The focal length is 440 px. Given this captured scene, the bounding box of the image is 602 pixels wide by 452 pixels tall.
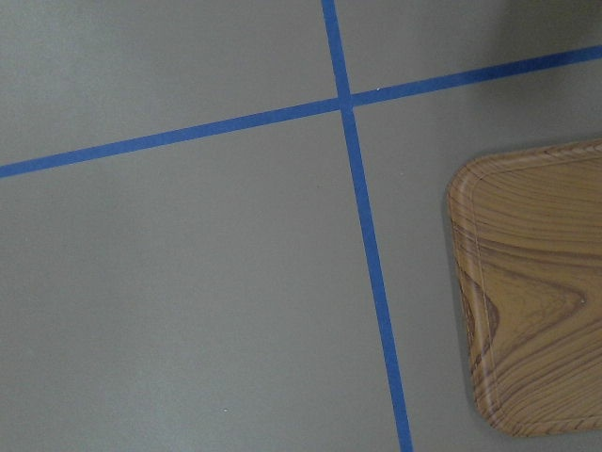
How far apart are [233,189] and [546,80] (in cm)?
25.6

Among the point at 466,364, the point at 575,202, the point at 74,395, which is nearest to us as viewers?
the point at 575,202

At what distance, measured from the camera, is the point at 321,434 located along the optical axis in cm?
36.0

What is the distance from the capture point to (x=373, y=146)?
0.344 meters

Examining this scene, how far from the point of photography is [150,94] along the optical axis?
356 mm

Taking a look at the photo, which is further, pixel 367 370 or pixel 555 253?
pixel 367 370

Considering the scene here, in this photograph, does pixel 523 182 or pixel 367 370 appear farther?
pixel 367 370

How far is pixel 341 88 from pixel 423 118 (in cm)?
6.8

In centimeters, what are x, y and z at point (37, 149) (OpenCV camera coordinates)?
(-22.2, -6.6, 36.7)

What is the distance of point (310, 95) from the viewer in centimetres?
34.6

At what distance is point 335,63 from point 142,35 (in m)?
0.159

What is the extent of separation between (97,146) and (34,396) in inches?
8.86

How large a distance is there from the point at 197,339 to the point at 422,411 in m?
0.194

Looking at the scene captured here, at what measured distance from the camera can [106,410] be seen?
14.75 inches

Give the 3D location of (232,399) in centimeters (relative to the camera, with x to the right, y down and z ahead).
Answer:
(-5.7, 14.4, 36.5)

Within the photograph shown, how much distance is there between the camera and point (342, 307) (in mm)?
353

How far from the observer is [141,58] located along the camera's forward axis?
35.6cm

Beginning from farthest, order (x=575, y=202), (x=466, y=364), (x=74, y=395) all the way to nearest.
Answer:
1. (x=74, y=395)
2. (x=466, y=364)
3. (x=575, y=202)

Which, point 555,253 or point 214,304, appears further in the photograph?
point 214,304

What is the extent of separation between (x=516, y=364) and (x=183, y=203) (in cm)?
28.9

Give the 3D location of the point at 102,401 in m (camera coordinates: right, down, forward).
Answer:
(-0.170, 0.149, 0.375)

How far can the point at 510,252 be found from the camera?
32.4cm

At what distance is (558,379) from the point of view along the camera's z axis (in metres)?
0.327
